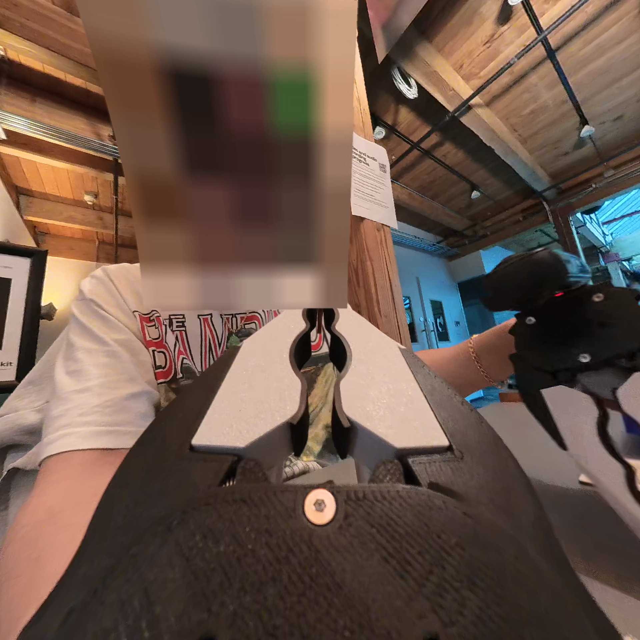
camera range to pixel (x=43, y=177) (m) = 3.034
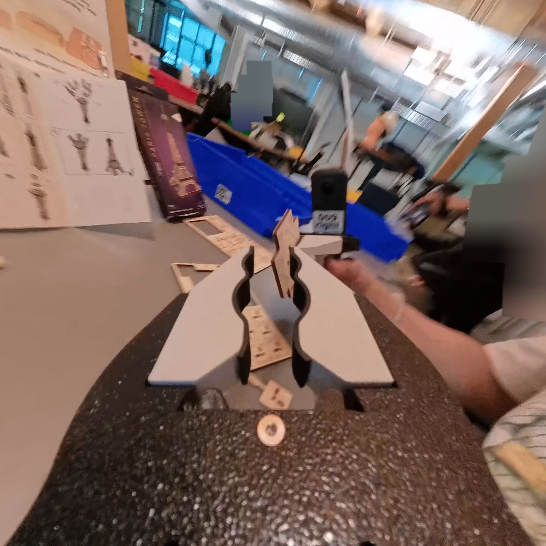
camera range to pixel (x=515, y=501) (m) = 0.182
